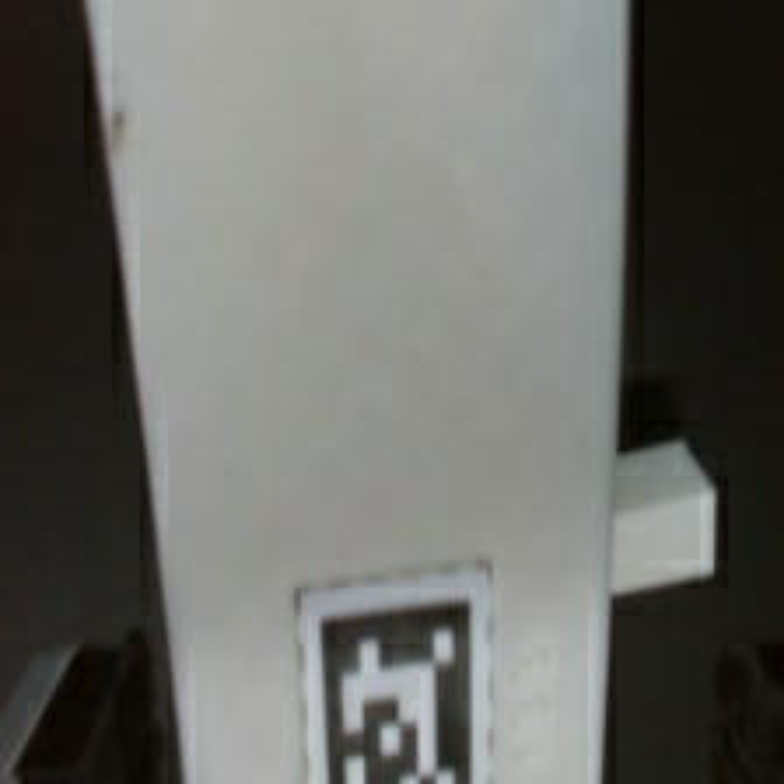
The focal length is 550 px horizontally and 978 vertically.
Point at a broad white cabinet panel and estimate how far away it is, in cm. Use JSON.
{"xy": [369, 316], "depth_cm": 6.5}
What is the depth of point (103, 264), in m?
0.236
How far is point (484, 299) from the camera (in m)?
0.065
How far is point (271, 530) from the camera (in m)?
0.069
